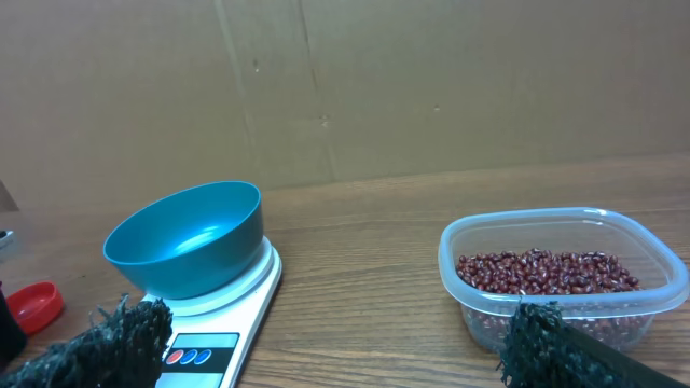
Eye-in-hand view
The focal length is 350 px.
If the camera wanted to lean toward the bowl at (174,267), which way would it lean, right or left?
left
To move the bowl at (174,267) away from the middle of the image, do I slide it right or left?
left
